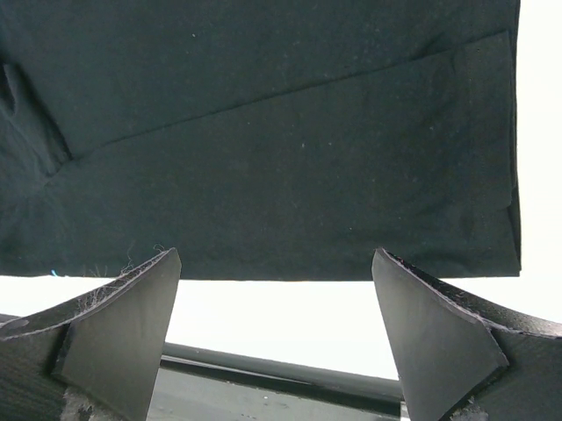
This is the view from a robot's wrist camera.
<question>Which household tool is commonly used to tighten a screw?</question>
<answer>A screwdriver</answer>
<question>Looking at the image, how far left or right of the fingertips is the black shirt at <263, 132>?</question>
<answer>Maybe 0.010 m left.</answer>
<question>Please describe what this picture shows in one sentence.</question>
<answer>A dark piece of fabric, possibly a garment, lies with some creases on a white surface, with two gripper fingers visible at the lower edge of the view.</answer>
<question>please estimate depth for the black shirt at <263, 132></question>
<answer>Roughly 0.283 m from the viewpoint.</answer>
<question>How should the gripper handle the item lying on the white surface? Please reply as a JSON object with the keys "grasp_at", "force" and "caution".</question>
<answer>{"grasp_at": "the near edge of the fabric", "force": "gentle but firm", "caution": "lift slowly so that the cloth does not slip or bunch up"}</answer>
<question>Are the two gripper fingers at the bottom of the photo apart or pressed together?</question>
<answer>Apart</answer>
